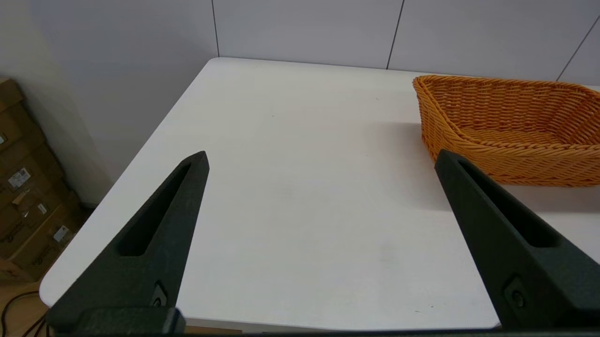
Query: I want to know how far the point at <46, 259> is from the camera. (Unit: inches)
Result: 39.0
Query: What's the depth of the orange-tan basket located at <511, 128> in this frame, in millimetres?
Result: 523
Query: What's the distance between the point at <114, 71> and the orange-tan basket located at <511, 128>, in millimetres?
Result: 869
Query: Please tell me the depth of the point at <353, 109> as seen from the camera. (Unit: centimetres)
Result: 56.2
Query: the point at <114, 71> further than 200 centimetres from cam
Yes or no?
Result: No
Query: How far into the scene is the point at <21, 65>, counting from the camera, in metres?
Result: 0.745
